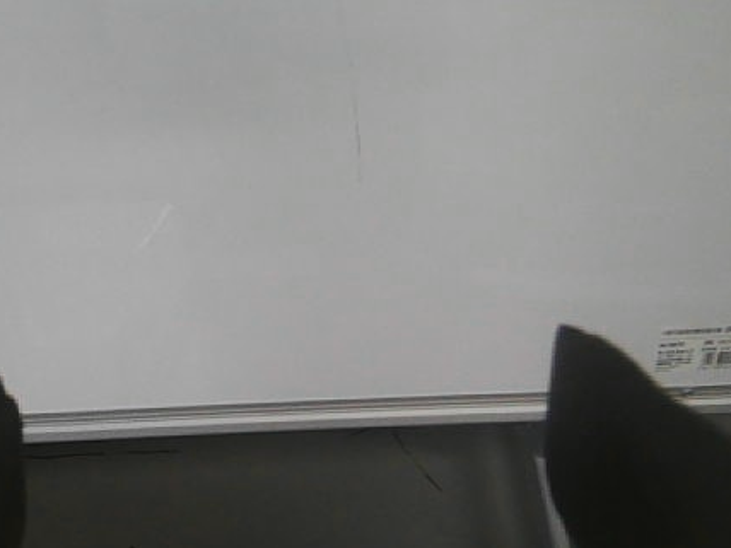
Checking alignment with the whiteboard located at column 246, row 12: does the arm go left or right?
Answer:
Pretty sure it's left.
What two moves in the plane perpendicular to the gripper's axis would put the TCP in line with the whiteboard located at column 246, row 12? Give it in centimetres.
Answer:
It's 1.5 centimetres left and 2.2 centimetres up.
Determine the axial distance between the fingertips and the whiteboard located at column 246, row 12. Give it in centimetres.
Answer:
Around 24.2 centimetres to go.
